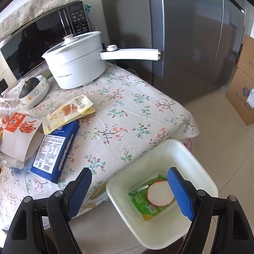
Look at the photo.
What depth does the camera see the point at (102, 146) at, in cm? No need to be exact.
26 cm

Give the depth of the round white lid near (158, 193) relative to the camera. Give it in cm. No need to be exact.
42 cm

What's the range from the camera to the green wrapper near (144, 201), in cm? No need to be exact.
41 cm

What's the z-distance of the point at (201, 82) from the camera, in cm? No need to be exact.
58 cm

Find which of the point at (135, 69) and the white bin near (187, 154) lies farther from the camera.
the point at (135, 69)

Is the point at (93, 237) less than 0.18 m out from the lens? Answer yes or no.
no

